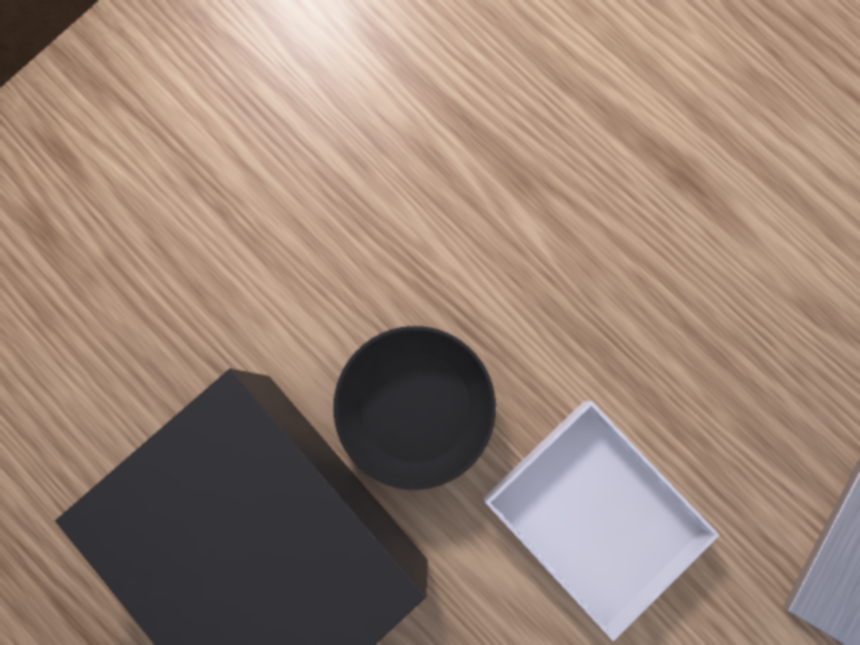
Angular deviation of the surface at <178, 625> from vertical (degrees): 90 degrees
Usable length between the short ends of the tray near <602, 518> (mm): 111 mm
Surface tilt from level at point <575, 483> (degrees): 0 degrees
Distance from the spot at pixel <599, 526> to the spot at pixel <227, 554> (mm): 238 mm
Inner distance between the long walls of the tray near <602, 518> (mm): 90 mm
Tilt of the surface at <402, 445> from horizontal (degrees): 0 degrees
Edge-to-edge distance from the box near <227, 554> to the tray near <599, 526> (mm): 54 mm
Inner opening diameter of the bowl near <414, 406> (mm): 98 mm
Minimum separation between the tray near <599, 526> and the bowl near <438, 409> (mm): 25 mm
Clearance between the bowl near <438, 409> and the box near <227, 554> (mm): 9 mm
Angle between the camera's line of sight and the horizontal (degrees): 83 degrees
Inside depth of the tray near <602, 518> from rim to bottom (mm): 20 mm
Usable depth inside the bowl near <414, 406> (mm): 26 mm
